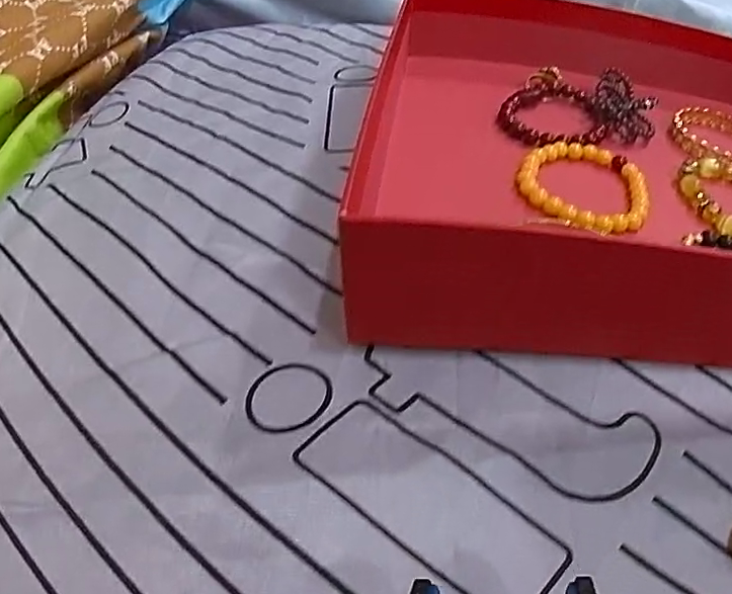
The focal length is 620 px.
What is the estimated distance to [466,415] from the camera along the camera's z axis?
175 mm

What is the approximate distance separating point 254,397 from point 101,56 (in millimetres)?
324

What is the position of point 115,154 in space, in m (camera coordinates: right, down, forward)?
(-0.127, -0.075, 0.291)

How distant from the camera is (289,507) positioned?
0.156 metres

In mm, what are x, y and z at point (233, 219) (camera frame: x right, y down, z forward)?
(-53, -32, 245)

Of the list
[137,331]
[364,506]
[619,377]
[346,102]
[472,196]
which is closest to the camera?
[364,506]

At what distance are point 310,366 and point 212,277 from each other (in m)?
0.057

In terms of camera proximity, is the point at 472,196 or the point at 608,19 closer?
the point at 472,196

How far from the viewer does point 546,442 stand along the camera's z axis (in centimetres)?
16.7

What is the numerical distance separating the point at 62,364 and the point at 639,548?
0.189 meters

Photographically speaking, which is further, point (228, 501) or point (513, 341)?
point (513, 341)

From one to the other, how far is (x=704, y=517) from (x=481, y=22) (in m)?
0.297

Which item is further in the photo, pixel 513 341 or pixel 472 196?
pixel 472 196

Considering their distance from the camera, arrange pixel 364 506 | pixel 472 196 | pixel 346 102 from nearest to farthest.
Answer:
pixel 364 506
pixel 472 196
pixel 346 102

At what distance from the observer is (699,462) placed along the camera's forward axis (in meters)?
0.158

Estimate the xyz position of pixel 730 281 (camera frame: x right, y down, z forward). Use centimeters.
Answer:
(10.2, -0.8, 15.6)

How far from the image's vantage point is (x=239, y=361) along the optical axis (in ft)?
0.630

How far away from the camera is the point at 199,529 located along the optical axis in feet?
0.498

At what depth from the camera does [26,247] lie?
9.54 inches

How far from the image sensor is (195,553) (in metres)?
0.147

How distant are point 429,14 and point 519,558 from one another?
0.305 m

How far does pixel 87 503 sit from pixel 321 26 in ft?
1.144

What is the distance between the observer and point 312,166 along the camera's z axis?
272 millimetres
